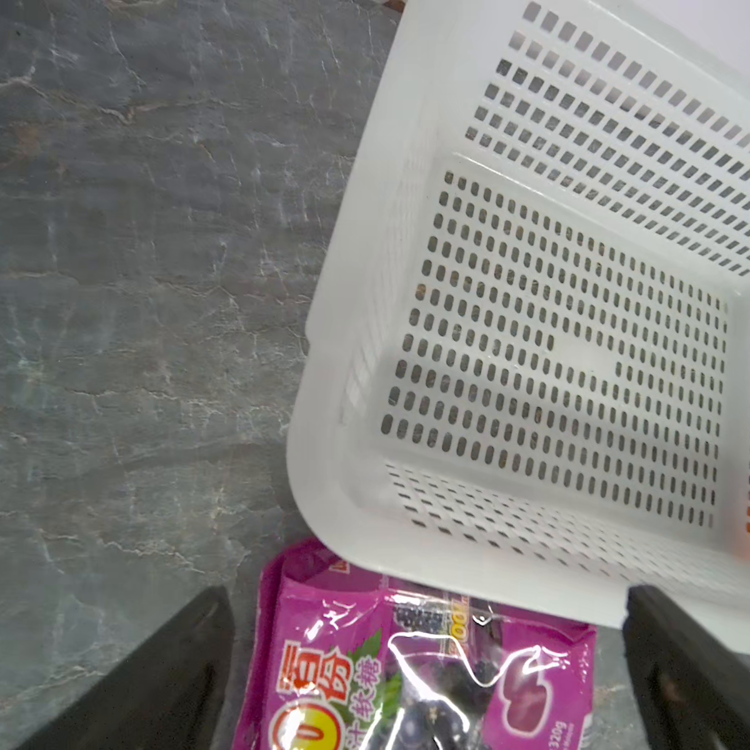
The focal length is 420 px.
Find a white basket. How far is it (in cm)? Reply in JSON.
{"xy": [628, 285], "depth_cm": 31.9}
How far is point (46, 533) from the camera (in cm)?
19.4
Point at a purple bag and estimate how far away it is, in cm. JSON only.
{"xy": [387, 662], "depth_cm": 16.6}
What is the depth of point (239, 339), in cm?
23.2
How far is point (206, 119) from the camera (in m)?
0.244
